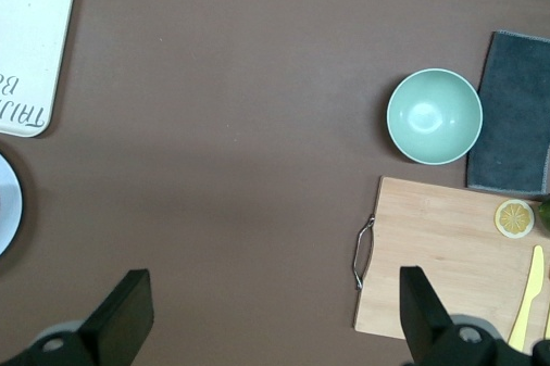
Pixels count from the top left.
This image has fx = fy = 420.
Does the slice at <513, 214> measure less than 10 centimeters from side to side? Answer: yes
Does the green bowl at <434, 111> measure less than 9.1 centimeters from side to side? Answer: no
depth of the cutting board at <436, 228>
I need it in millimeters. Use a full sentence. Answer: The distance from the camera to the cutting board at <436, 228> is 625 millimeters.
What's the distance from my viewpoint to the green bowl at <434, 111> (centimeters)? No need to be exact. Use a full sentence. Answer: The green bowl at <434, 111> has a depth from the camera of 62 centimeters.
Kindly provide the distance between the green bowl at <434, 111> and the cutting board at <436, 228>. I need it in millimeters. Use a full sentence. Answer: The real-world distance between the green bowl at <434, 111> and the cutting board at <436, 228> is approximately 175 millimeters.
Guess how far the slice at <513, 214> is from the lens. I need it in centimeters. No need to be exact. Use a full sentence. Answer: The z-distance from the camera to the slice at <513, 214> is 62 centimeters.
